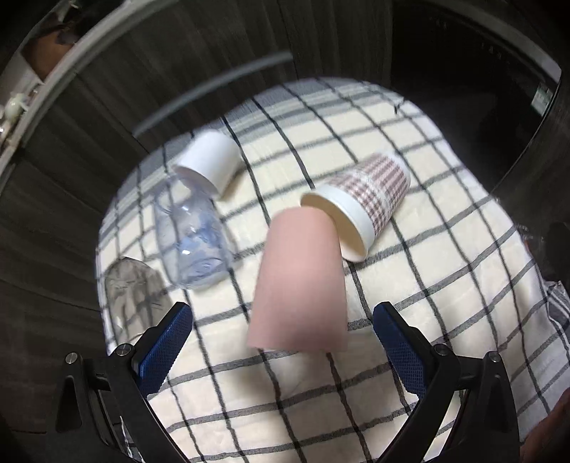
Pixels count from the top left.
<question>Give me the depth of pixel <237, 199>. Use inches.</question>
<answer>10.0 in.</answer>
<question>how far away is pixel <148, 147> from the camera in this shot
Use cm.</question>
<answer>61.6 cm.</answer>
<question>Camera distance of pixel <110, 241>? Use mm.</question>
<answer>292 mm.</answer>
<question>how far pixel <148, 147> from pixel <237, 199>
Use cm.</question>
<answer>62.2 cm.</answer>
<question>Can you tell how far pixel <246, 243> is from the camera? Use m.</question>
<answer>0.232 m.</answer>
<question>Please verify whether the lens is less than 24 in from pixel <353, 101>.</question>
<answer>Yes.</answer>
